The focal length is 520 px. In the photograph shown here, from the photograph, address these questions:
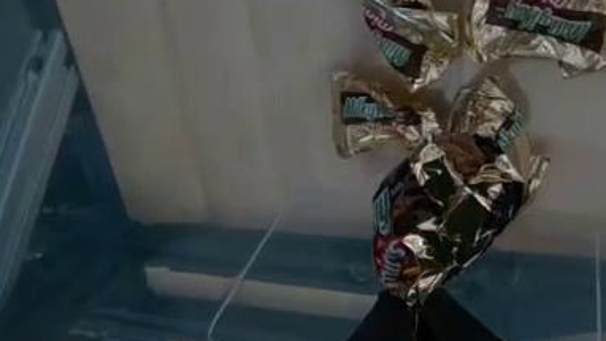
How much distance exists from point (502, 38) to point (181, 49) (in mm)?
145

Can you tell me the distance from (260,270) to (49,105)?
13.3 centimetres

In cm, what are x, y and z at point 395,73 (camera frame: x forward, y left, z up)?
(21.2, -3.8, 3.9)

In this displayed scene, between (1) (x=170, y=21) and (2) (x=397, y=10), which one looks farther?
(1) (x=170, y=21)

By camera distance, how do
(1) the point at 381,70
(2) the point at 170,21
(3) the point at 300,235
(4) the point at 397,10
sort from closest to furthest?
(4) the point at 397,10
(1) the point at 381,70
(2) the point at 170,21
(3) the point at 300,235

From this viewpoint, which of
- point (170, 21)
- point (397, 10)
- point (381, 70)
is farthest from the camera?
point (170, 21)

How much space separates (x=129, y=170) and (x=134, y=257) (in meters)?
0.05

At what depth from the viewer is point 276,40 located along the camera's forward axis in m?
0.23

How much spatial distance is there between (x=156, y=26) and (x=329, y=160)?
0.10m

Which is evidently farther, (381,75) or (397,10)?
(381,75)

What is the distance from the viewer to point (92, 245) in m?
0.29

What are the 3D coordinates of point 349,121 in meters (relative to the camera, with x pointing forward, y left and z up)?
(0.211, -0.019, 0.020)

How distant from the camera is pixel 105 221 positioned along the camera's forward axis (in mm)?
306

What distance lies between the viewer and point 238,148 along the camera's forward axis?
26.1 cm

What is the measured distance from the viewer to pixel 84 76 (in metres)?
0.28

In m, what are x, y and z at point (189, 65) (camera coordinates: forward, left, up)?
(0.252, 0.052, 0.048)

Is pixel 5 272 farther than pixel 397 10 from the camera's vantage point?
Yes

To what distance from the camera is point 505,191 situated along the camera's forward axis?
0.09m

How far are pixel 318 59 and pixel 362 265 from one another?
9.6 cm

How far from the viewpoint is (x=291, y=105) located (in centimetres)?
24.0

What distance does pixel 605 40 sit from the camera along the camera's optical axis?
16.1 cm

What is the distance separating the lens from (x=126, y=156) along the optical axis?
11.50 inches

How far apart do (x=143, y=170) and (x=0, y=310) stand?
9.5 centimetres
